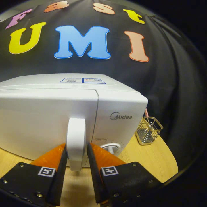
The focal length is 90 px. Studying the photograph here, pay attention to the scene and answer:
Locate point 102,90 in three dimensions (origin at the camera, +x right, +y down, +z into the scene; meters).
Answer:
(0.000, -0.019, 0.120)

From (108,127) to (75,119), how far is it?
47mm

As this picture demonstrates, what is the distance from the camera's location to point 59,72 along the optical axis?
48.9 centimetres

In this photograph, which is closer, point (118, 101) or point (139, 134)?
point (118, 101)

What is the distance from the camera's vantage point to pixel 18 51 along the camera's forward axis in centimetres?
33.9

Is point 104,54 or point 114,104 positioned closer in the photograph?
point 114,104

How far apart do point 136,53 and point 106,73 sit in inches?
10.45

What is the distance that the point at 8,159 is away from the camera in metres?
0.118

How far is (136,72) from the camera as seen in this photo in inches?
21.93

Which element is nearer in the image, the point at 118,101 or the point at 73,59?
the point at 118,101

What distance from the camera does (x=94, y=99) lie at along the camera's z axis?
0.329 ft

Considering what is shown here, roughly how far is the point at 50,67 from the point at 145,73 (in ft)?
1.976

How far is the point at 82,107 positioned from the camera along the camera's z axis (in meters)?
0.101

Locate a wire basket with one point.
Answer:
(148, 129)

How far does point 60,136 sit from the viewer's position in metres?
0.115

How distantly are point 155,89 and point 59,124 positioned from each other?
2.121ft

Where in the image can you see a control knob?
(112,148)

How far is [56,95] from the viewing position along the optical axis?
92mm

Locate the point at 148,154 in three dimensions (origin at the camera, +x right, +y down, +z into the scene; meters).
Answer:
(0.183, 0.203, 0.271)

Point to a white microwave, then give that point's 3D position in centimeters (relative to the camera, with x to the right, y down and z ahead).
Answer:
[122,103], at (2.3, 0.0, 11.1)
